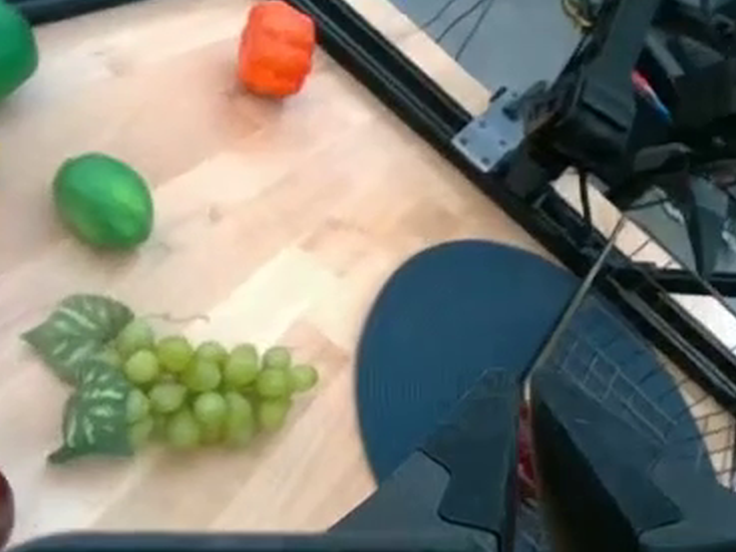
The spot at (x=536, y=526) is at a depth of forty-seven centimetres.
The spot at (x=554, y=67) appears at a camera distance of two hundred ninety centimetres.
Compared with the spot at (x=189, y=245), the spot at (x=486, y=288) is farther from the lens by eleven centimetres.
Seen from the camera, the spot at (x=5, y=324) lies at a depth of thirty-nine centimetres.
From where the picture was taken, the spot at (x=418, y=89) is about seventy-one centimetres away.
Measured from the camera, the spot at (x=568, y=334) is sixty-one centimetres away.
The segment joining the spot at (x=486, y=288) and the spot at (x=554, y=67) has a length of two hundred sixty-one centimetres.
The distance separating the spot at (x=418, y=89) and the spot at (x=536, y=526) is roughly forty-six centimetres.
